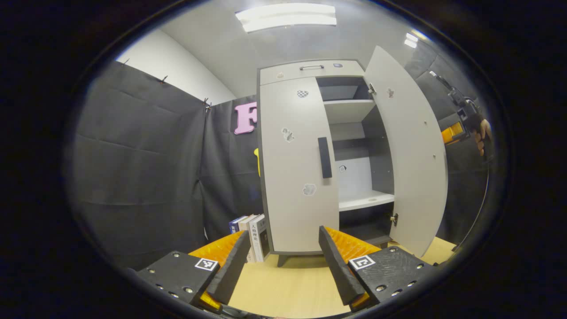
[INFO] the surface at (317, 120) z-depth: 0.505 metres
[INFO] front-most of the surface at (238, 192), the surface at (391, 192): The surface at (391, 192)
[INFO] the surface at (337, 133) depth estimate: 0.766 metres
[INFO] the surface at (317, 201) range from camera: 0.467 metres
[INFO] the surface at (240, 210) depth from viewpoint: 1.134 metres
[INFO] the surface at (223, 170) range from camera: 1.173 metres
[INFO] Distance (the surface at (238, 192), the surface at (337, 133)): 0.933 metres
